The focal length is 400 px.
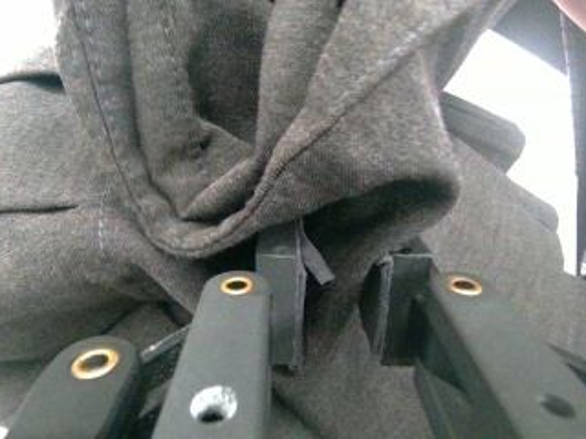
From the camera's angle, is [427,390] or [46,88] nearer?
[427,390]

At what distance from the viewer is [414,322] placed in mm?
79

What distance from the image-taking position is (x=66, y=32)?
0.268 feet

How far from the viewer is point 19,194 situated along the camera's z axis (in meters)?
0.099

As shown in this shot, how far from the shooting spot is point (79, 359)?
59mm

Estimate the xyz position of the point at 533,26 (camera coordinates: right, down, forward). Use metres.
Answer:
(0.238, -0.191, 0.395)

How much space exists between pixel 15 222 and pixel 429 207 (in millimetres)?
99

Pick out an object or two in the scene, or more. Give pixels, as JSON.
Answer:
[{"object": "dark garment", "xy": [262, 154]}]

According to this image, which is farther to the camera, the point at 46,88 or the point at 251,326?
the point at 46,88

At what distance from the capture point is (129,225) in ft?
0.323

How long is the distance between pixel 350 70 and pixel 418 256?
0.039 meters

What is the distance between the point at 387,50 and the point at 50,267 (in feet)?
0.293

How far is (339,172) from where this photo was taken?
75 mm

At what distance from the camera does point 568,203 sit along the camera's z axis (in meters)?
0.294

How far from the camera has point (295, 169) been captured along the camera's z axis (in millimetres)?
76

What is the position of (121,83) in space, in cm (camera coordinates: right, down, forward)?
(-3.9, -3.1, 8.8)

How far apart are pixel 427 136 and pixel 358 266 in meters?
0.030

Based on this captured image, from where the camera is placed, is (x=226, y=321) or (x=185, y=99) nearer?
(x=226, y=321)
